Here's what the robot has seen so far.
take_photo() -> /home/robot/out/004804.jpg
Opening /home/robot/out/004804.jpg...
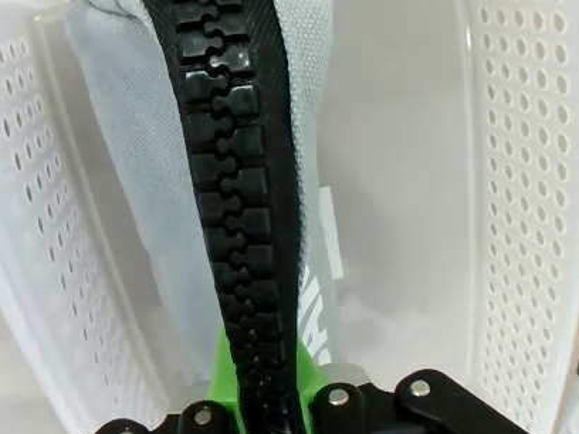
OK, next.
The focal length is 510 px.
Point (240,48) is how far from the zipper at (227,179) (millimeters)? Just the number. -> 25
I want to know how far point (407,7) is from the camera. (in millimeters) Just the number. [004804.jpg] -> 215
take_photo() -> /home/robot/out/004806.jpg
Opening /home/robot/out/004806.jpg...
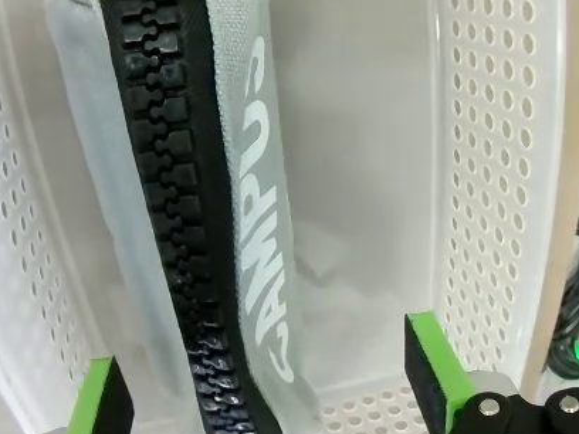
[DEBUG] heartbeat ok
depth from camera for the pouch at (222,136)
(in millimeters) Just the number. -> 138
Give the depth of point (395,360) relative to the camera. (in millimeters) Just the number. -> 301
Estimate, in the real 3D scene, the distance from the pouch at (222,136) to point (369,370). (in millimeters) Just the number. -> 208
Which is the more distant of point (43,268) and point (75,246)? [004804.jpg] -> point (75,246)
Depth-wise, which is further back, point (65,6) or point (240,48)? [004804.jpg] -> point (65,6)
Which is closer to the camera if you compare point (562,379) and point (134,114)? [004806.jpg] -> point (134,114)
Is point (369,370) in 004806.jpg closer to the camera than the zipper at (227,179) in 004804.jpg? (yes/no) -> no
